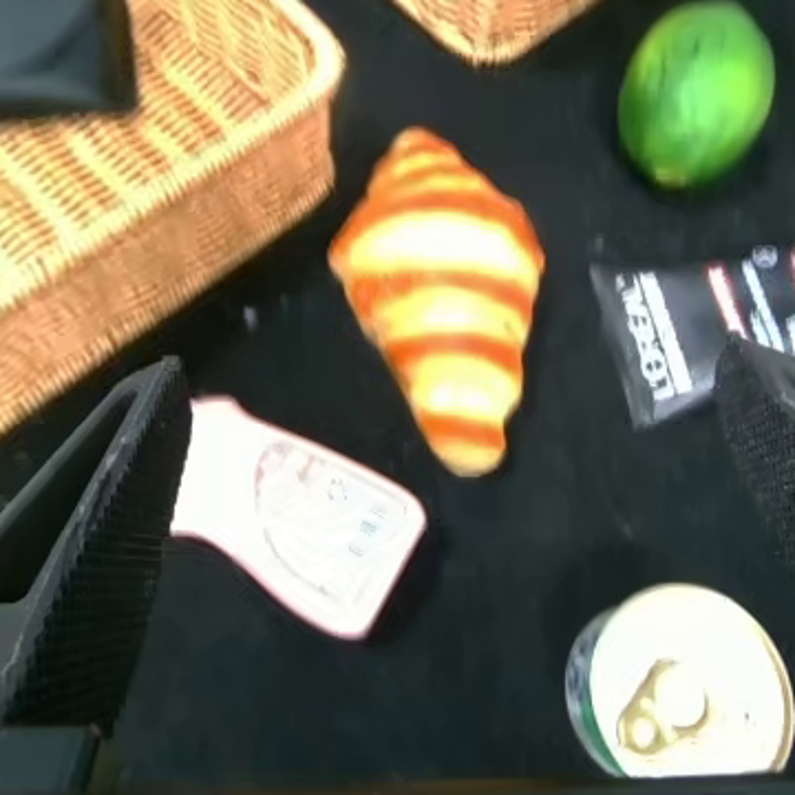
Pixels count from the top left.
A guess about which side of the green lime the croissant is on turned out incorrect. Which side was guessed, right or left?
right

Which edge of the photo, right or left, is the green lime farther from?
left

